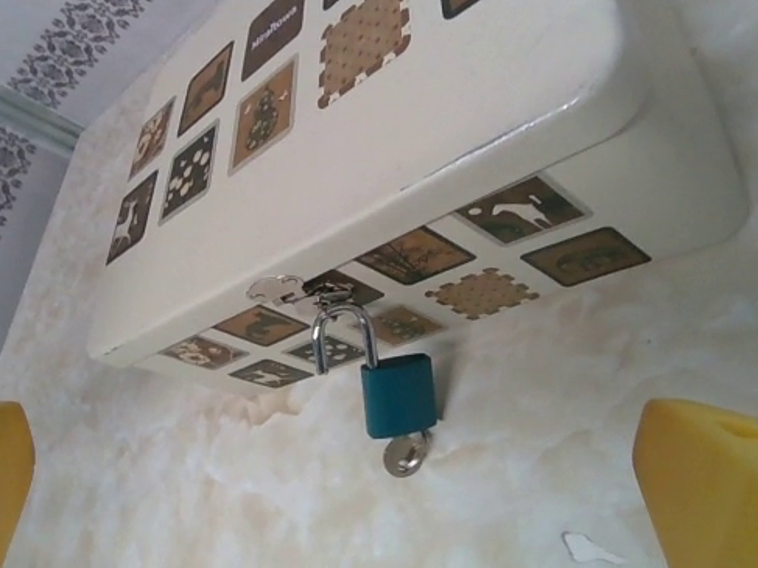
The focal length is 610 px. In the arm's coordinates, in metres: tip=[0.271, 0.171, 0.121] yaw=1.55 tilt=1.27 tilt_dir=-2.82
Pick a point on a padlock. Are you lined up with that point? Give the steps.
Padlock: pixel (397, 392)
Going straight down, the gripper lands at: (662, 526)
Offset right in the image ≈ -0.064 m
Offset up in the image ≈ 0.047 m
Image right, in the arm's axes = (cos(yaw), sin(yaw)) = (cos(1.55), sin(1.55)) = (0.021, 1.000)
Image up, in the arm's axes = (-sin(yaw), cos(yaw)) = (-1.000, 0.021)
Move = offset right × image right + offset up × image up = -0.064 × (0.021, 1.000) + 0.047 × (-1.000, 0.021) = (-0.048, -0.063) m
Target = tip + move = (0.271, 0.171) + (-0.048, -0.063) = (0.223, 0.108) m
Length of the move = √((-0.048)² + (-0.063)²) = 0.079 m
Lined up (within 0.02 m)? 0.079 ≥ 0.02, so no
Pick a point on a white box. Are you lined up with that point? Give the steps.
White box: pixel (519, 84)
Going straight down, the gripper lands at: (662, 526)
Offset right in the image ≈ 0.031 m, ignoring height (the point only appears left of the landing spot because of the viewpoint)
Offset up in the image ≈ 0.075 m
Image right, in the arm's axes = (cos(yaw), sin(yaw)) = (cos(1.55), sin(1.55)) = (0.021, 1.000)
Image up, in the arm's axes = (-sin(yaw), cos(yaw)) = (-1.000, 0.021)
Move = offset right × image right + offset up × image up = 0.031 × (0.021, 1.000) + 0.075 × (-1.000, 0.021) = (-0.074, 0.033) m
Target = tip + move = (0.271, 0.171) + (-0.074, 0.033) = (0.197, 0.204) m
Length of the move = √((-0.074)² + 0.033²) = 0.081 m
Lined up (within 0.02 m)? 0.081 ≥ 0.02, so no
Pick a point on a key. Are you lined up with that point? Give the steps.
Key: pixel (410, 453)
Going straight down, the gripper lands at: (662, 526)
Offset right in the image ≈ -0.079 m
Offset up in the image ≈ 0.034 m
Image right, in the arm's axes = (cos(yaw), sin(yaw)) = (cos(1.55), sin(1.55)) = (0.021, 1.000)
Image up, in the arm's axes = (-sin(yaw), cos(yaw)) = (-1.000, 0.021)
Move = offset right × image right + offset up × image up = -0.079 × (0.021, 1.000) + 0.034 × (-1.000, 0.021) = (-0.036, -0.078) m
Target = tip + move = (0.271, 0.171) + (-0.036, -0.078) = (0.235, 0.093) m
Length of the move = √((-0.036)² + (-0.078)²) = 0.086 m
Lined up (within 0.02 m)? 0.086 ≥ 0.02, so no
